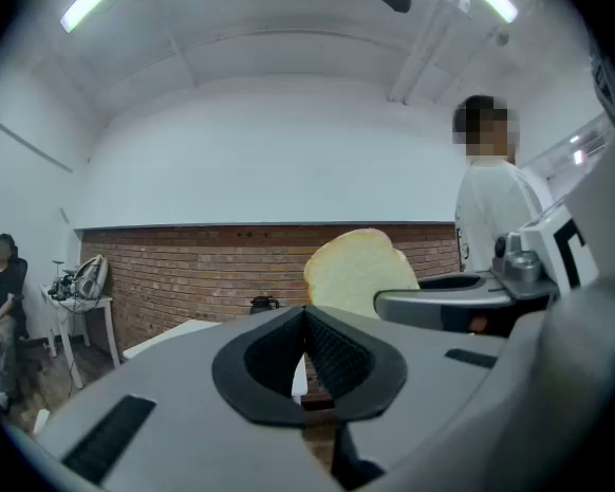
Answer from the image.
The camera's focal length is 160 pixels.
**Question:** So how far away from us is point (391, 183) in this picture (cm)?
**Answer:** 103.0 cm

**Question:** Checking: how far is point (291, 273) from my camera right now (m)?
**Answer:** 1.059 m

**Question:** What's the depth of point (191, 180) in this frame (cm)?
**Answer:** 93.0 cm

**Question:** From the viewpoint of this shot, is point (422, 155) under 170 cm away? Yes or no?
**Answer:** yes

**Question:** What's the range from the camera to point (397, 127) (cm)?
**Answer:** 110.4 cm

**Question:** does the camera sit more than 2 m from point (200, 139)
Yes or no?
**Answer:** no

